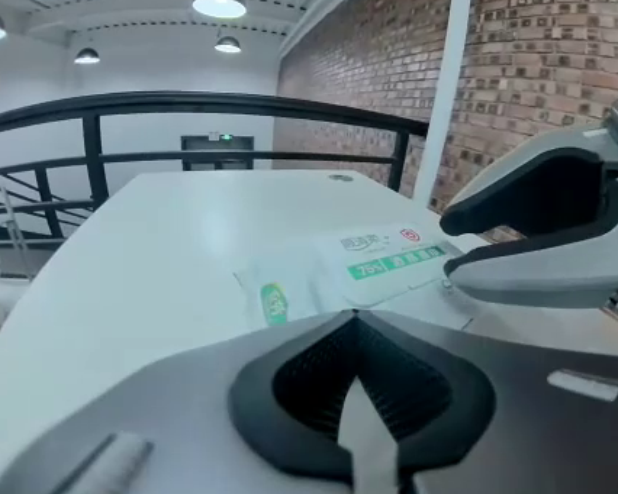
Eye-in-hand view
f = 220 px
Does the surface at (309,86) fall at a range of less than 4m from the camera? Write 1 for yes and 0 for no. 1
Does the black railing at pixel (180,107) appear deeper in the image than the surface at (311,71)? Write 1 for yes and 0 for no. 0
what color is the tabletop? White
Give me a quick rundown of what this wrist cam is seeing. The camera looks across a white tabletop with a flat plastic packet with printed labels lying on it, and gripper parts fill the bottom and right of the view. Behind the table there's a dark railing, a brick wall on the right and a white wall with a dark doorway. Dome-shaped lamps hang from the ceiling.
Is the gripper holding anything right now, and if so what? The jaws on the right look open and empty, with the plastic packet lying on the table just beside them.
